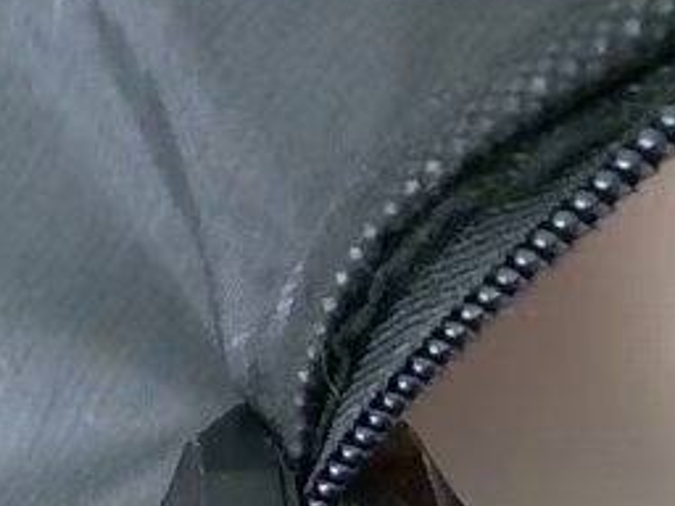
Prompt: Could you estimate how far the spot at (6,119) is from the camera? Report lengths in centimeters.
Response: 12.0

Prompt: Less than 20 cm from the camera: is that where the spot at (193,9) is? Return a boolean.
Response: True

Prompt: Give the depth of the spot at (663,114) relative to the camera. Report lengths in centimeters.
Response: 6.9

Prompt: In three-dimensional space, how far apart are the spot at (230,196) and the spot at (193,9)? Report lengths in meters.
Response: 0.020

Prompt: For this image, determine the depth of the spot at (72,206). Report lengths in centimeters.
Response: 11.4

